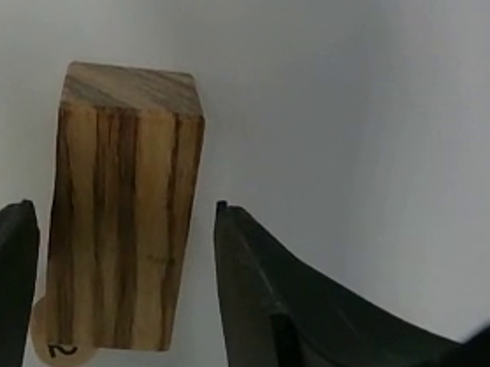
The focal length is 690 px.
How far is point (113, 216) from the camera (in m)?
0.144
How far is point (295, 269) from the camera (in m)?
0.105
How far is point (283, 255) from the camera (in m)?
0.112
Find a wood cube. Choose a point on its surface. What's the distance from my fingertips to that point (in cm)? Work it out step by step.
Where the fingertips would meet: pixel (122, 225), depth: about 14.9 cm
Wood cube: pixel (130, 122), depth: about 13.6 cm
Ahead = object depth - fingertip depth = 13.6 - 14.9 = -1.3 cm
Right of the fingertips: about 0.2 cm
Down from the fingertips: about -2.2 cm
Straight-line distance = sqrt(ahead^2 + right^2 + down^2) = sqrt((-1.3)^2 + 0.2^2 + (-2.2)^2) = 2.6 cm
